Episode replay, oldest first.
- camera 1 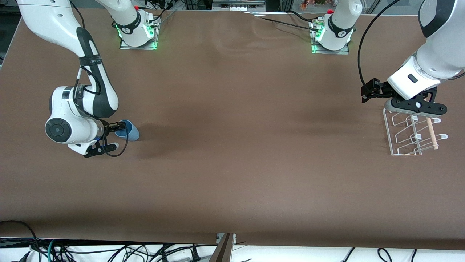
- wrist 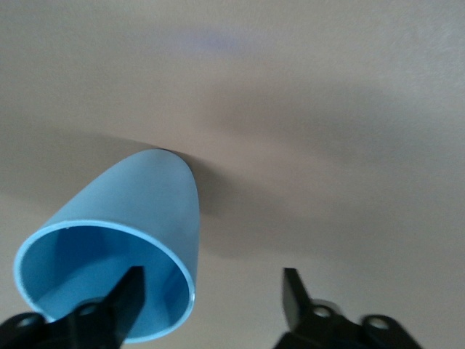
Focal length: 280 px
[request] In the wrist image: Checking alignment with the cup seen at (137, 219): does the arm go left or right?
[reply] left
